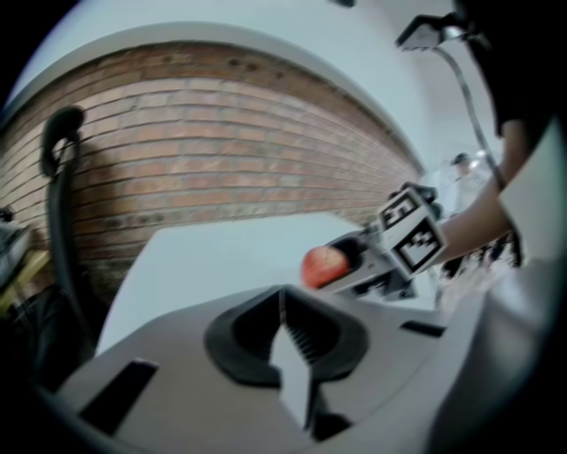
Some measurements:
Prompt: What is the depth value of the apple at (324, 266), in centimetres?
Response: approximately 18.8 centimetres

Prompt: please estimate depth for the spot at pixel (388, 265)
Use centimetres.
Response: approximately 13.1 centimetres

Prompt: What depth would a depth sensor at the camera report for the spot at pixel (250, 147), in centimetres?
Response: approximately 45.7 centimetres

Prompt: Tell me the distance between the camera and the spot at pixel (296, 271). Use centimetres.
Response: approximately 29.0 centimetres

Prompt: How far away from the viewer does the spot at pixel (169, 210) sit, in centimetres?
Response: approximately 38.9 centimetres

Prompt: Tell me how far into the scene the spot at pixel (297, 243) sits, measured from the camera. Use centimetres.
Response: approximately 40.8 centimetres

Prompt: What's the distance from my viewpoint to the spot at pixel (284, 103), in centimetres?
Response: approximately 44.3 centimetres

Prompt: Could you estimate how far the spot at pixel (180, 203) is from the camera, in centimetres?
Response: approximately 40.5 centimetres

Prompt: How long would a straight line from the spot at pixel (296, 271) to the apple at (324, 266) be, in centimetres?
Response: approximately 11.5 centimetres

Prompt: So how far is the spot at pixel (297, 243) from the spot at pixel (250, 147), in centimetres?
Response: approximately 38.9 centimetres

